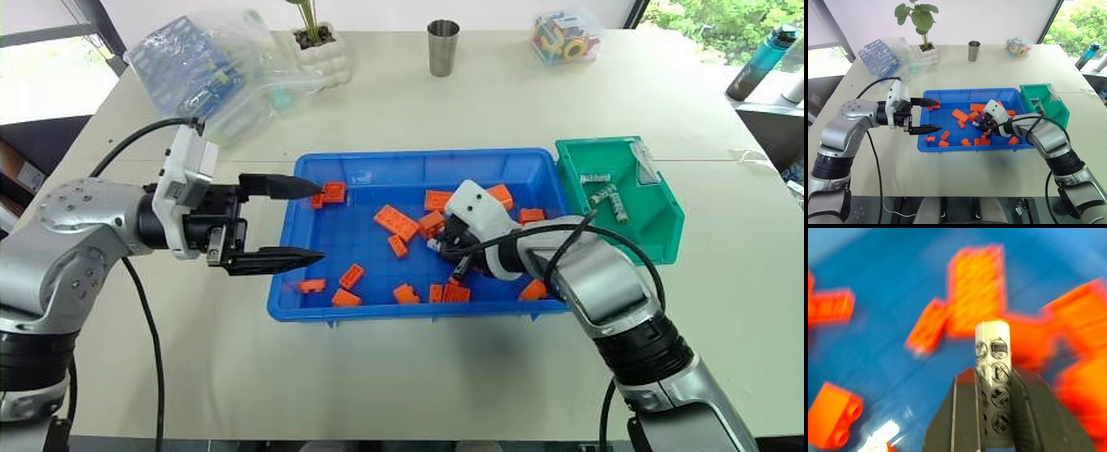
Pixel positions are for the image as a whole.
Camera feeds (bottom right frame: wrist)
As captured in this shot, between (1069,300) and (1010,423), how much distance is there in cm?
8.6

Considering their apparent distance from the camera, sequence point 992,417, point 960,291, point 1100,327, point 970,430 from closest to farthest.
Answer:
1. point 970,430
2. point 992,417
3. point 1100,327
4. point 960,291

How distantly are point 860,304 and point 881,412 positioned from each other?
0.261 ft

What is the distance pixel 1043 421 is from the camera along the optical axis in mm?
64

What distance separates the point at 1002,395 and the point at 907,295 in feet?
0.38

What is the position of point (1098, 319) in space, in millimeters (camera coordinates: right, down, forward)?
(72, -10, 132)

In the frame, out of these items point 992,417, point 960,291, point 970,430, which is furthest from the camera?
point 960,291

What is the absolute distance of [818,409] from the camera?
0.444 ft

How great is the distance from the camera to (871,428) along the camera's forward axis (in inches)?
5.62

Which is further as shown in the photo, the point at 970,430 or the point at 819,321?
the point at 819,321

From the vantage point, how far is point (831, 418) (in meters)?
0.13

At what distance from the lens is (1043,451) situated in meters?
0.06

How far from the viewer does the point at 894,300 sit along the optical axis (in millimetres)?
178

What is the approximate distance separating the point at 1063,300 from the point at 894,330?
10.3cm

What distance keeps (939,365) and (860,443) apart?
0.206 feet

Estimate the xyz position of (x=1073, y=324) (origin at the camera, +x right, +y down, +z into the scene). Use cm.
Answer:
(6.0, -0.8, 13.4)

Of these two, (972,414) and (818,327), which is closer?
(972,414)

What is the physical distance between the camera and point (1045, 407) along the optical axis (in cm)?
6.8

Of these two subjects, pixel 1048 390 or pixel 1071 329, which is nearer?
pixel 1048 390

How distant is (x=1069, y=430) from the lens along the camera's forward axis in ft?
0.20

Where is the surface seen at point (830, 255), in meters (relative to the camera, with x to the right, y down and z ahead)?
(-0.100, -0.067, 0.202)

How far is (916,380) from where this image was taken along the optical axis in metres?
0.15
